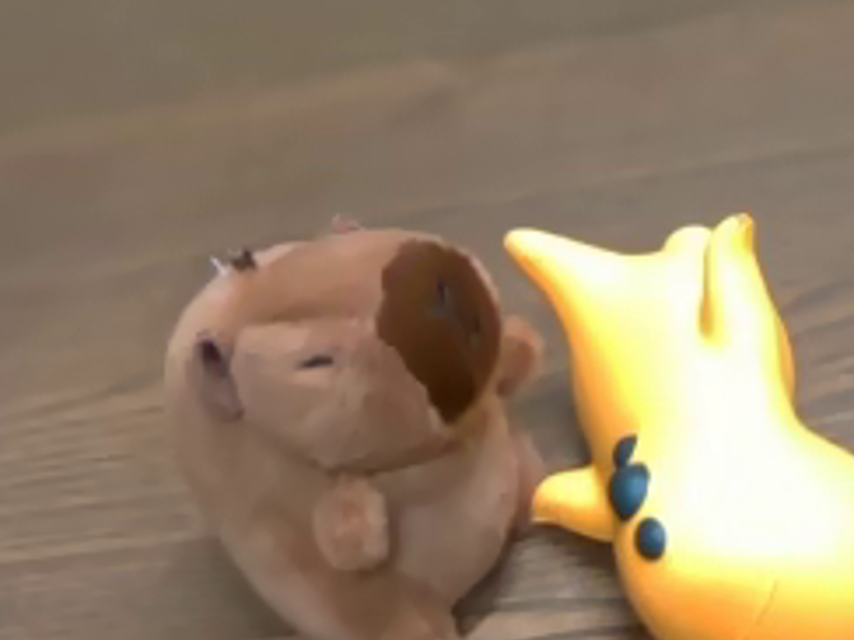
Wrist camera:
Query: Reading the image from its left edge, does the yellow toy come later than the brown plush animal?
Result: yes
Query: For the yellow toy to be deleted by the crop, which half of the frame should be trimmed off, left or right?
Result: right
Query: Which is nearer to bumping into the bottom border of the picture: the yellow toy or the brown plush animal?
Result: the yellow toy
